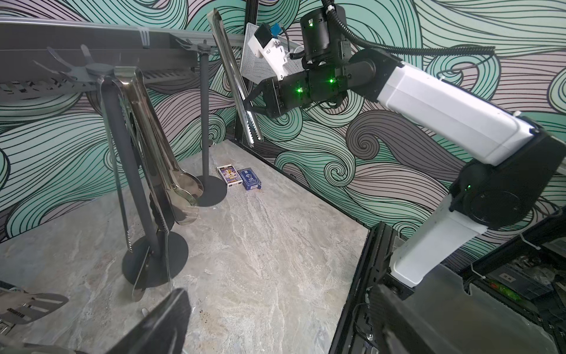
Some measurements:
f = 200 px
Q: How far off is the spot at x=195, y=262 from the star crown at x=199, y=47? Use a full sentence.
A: The spot at x=195, y=262 lies at a distance from the star crown at x=199, y=47 of about 46.6 centimetres.
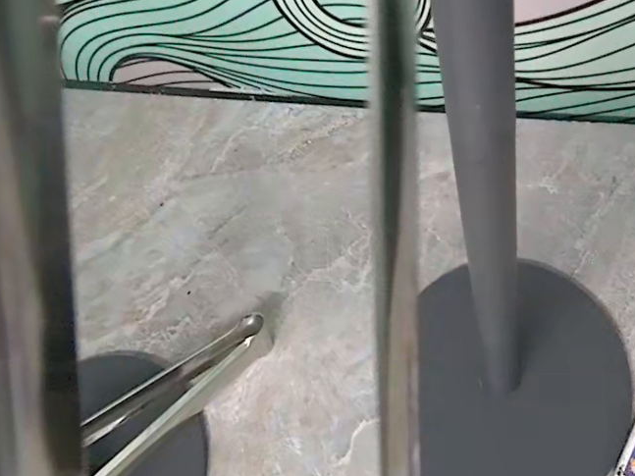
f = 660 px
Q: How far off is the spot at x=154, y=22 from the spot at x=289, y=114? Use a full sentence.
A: The spot at x=154, y=22 lies at a distance from the spot at x=289, y=114 of about 12.2 centimetres.
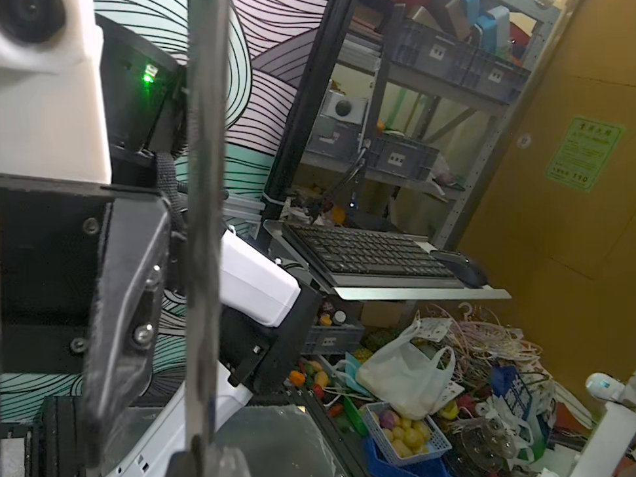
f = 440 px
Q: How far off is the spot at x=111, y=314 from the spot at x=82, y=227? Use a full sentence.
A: The spot at x=111, y=314 lies at a distance from the spot at x=82, y=227 of about 5.2 centimetres.
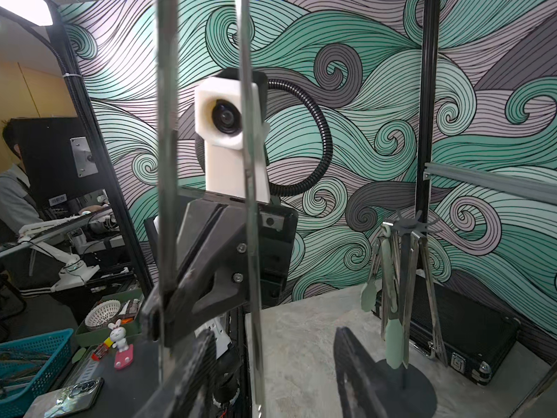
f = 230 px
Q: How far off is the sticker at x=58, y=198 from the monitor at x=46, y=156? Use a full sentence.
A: The sticker at x=58, y=198 lies at a distance from the monitor at x=46, y=156 of about 11.9 centimetres.
